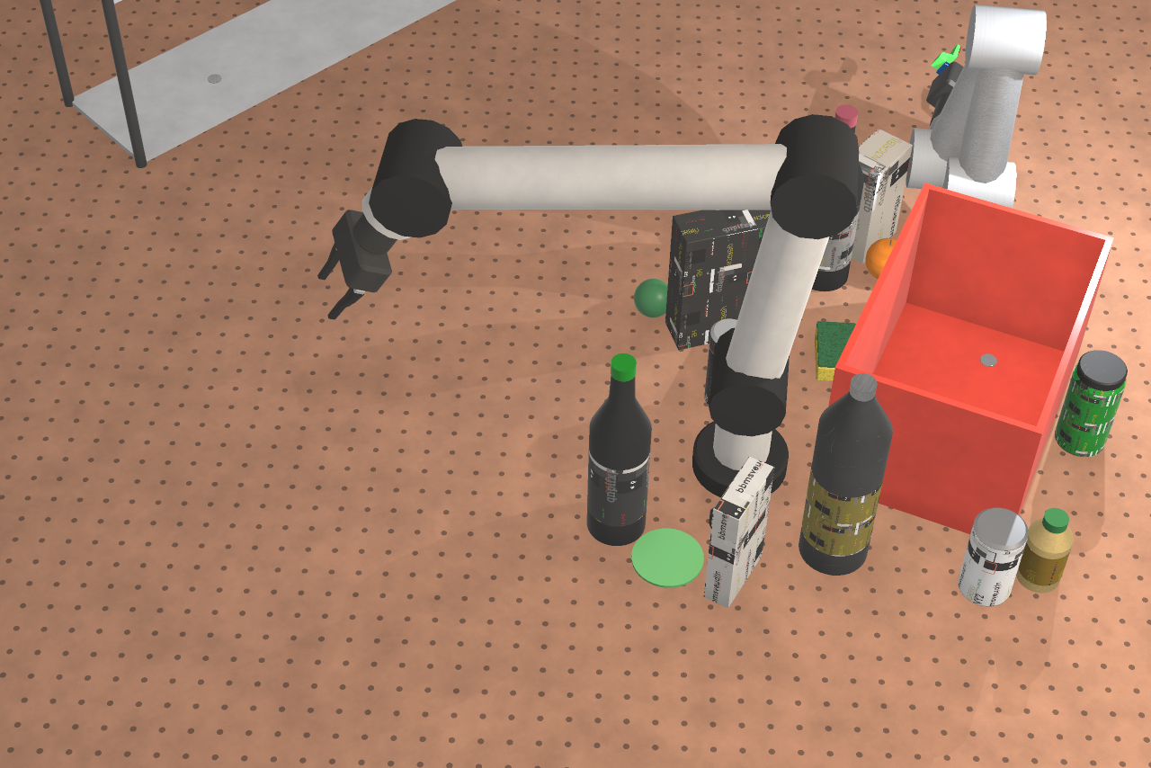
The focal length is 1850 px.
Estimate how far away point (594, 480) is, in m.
2.285
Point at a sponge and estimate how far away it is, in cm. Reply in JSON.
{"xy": [830, 346], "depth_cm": 255.7}
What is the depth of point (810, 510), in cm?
227.7
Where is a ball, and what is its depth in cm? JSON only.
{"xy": [651, 298], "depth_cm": 259.8}
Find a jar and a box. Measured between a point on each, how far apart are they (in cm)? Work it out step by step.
Jar: at (1091, 403), depth ≈ 238.8 cm
Box: at (709, 270), depth ≈ 249.5 cm
Gap across the image ≈ 51.7 cm
Depth gap = 249.5 − 238.8 = 10.7 cm
Straight-line distance = √(gap across the image² + depth gap²) = √(51.7² + 10.7²) = 52.8 cm
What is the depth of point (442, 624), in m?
2.271
